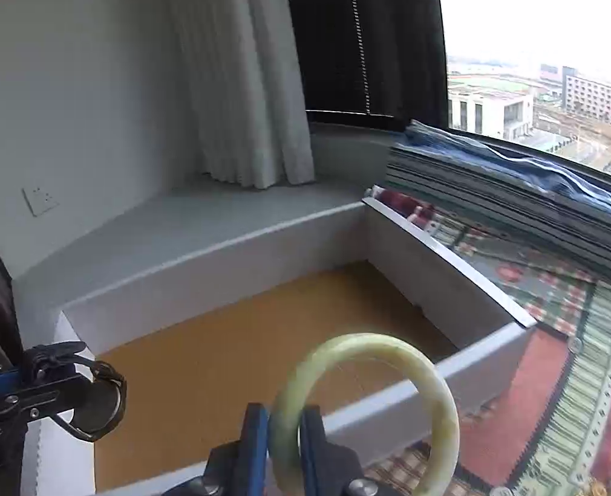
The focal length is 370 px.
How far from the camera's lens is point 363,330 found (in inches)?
17.83

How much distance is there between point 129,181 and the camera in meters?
0.955

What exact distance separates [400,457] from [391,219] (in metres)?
0.297

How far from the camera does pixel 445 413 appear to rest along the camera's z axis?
124 millimetres

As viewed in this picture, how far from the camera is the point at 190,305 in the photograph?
502 millimetres

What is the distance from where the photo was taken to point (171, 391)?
398 mm

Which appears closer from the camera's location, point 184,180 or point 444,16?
point 444,16

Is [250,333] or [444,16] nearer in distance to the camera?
[250,333]

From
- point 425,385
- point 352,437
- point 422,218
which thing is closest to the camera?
point 425,385

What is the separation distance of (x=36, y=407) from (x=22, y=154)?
0.881 m

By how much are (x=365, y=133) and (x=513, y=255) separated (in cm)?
45.6

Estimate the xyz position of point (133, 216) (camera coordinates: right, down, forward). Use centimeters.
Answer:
(-45.7, -9.8, 92.5)

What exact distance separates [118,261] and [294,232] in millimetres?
437

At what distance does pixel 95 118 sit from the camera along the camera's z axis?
832 mm

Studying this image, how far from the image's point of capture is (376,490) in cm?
6.7

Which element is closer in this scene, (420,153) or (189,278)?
(189,278)

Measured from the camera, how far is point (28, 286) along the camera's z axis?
71.0cm

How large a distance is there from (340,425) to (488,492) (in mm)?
172

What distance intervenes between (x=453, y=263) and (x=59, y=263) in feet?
2.817

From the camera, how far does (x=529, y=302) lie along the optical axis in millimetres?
456

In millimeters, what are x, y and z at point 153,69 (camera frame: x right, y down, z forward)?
(-407, -520, 898)

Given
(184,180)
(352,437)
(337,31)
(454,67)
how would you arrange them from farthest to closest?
(184,180) → (337,31) → (454,67) → (352,437)

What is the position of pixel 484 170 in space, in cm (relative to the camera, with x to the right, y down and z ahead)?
(32.4, -15.3, 61.4)
